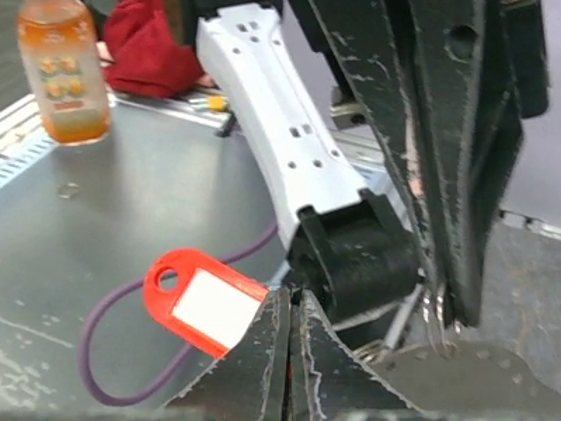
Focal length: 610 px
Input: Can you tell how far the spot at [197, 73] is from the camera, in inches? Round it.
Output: Roughly 33 inches.
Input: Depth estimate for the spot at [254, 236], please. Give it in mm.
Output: Roughly 608 millimetres.
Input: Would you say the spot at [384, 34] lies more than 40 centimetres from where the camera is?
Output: No.
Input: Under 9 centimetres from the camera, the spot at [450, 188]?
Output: No.
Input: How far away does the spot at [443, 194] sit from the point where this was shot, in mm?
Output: Roughly 169 millimetres.
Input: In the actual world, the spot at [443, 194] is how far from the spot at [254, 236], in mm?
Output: Roughly 446 millimetres.
